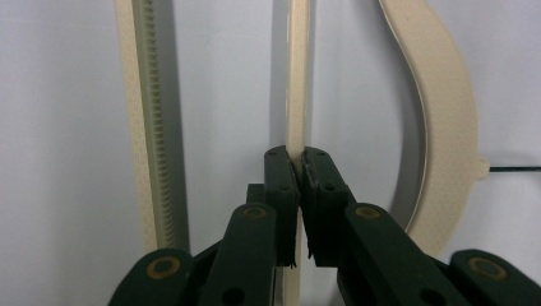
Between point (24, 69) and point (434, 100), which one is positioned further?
point (24, 69)

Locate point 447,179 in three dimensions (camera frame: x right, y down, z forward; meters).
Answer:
(0.057, 0.009, 0.089)

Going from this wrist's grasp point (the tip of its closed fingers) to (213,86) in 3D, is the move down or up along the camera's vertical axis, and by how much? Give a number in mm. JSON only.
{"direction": "up", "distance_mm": 32}

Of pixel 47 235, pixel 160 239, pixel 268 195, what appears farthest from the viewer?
pixel 47 235

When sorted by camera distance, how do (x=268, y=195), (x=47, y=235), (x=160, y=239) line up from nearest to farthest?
1. (x=268, y=195)
2. (x=160, y=239)
3. (x=47, y=235)

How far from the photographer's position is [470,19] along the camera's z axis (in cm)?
9.9

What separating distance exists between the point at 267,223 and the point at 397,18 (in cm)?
7.0

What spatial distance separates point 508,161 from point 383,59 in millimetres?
66

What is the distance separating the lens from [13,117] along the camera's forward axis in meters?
0.110

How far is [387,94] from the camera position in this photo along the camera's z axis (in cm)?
10.5

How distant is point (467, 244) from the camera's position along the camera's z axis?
0.371 ft

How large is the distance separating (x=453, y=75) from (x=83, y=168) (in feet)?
0.456

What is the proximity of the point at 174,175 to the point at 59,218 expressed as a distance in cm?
5.6

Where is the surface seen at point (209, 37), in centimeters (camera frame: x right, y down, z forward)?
(-2.2, -4.2, 10.2)

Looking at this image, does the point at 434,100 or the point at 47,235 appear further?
the point at 47,235

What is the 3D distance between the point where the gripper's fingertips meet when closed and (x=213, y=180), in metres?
0.032

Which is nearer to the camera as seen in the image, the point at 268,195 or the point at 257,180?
the point at 268,195

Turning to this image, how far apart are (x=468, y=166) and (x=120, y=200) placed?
0.430 feet

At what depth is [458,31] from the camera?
100 mm

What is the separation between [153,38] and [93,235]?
8.8 centimetres

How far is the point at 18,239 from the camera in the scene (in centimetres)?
12.2

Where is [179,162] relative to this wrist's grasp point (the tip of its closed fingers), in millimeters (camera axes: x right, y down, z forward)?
(-46, -2, 1)

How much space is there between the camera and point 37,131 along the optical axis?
111 mm

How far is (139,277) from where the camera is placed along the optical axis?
5.0 centimetres

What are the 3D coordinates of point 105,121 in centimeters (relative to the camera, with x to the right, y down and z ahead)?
(-6.5, -1.2, 11.0)

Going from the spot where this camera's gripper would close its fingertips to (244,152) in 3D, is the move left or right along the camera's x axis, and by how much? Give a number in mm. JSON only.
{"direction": "left", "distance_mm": 19}

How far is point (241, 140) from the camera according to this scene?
0.110 metres
